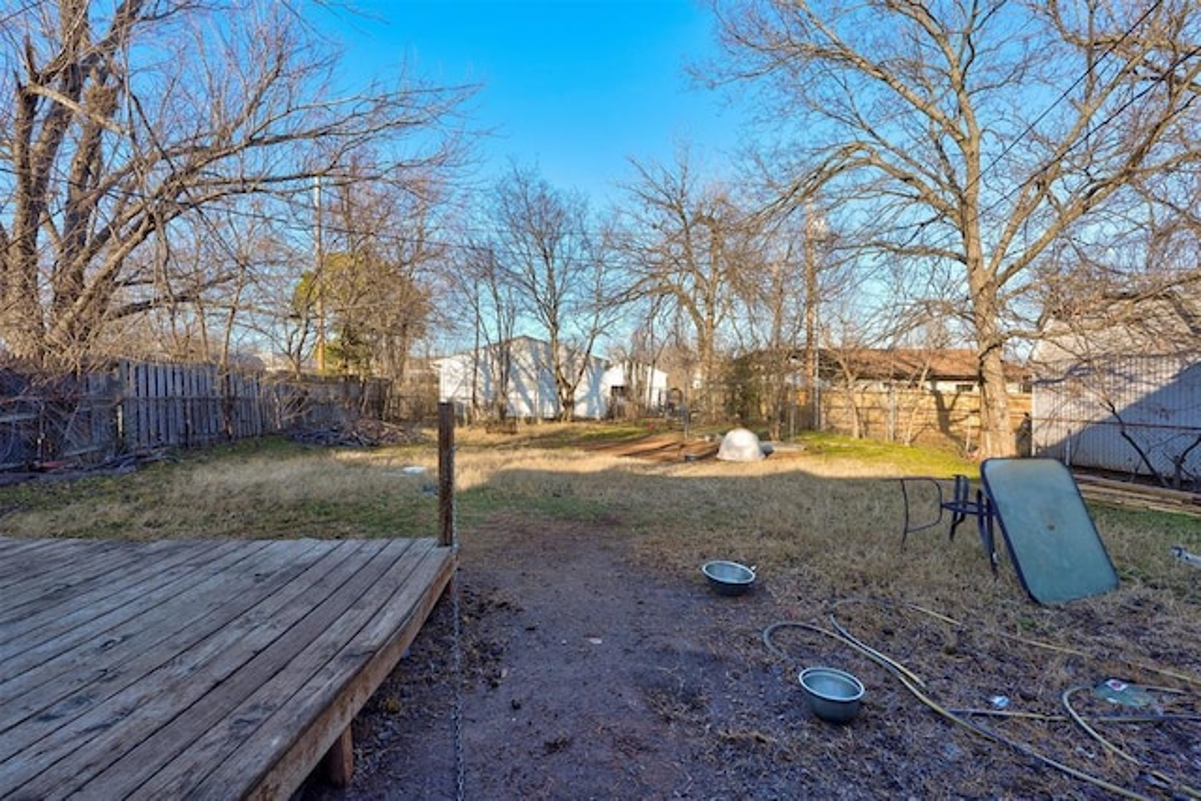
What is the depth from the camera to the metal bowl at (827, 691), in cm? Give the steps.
Opposite edges: (801, 690), (865, 690)
Actual span parallel to the image plane ≈ 25.9 cm
Apparent span = 865 - 801 = 64 px
Focal length ≈ 590 px
Depth = focal length · actual span / apparent span = 590 · 25.9 / 64 = 238.8 cm
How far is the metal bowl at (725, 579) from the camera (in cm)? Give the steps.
Opposite edges: (700, 571), (756, 580)
Actual span parallel to the image plane ≈ 35.6 cm
Apparent span = √((756 - 700)² + (580 - 571)²) = 57 px
Depth = focal length · actual span / apparent span = 590 · 35.6 / 57 = 368.5 cm
